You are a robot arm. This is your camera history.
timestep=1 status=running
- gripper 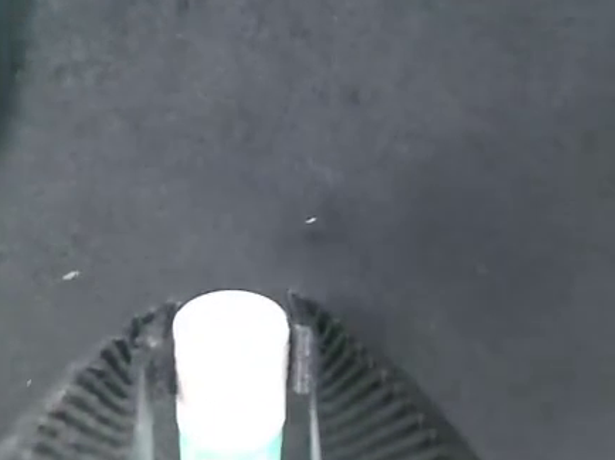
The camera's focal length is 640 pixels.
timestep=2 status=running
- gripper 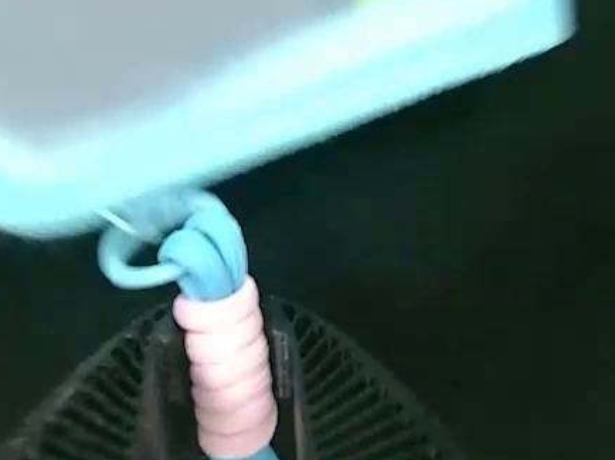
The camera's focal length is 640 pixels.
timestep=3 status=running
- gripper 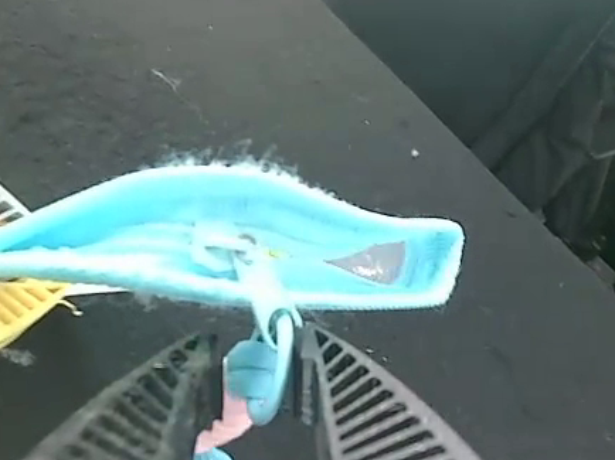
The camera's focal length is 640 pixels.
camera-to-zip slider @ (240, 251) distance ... 0.14 m
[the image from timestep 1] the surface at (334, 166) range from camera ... 0.14 m
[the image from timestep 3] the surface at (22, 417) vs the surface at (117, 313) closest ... The surface at (22, 417)
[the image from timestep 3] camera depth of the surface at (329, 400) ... 0.11 m
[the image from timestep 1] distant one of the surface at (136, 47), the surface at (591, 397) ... The surface at (591, 397)
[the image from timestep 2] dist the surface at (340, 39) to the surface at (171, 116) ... 0.04 m
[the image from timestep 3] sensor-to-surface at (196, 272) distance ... 0.14 m
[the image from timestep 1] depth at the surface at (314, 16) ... 0.13 m
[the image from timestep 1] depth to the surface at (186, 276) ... 0.16 m
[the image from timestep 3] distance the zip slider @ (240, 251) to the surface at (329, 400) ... 0.05 m
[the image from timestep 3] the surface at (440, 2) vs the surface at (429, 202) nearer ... The surface at (429, 202)
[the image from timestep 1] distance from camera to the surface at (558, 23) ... 0.13 m
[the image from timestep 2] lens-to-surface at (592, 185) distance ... 0.17 m
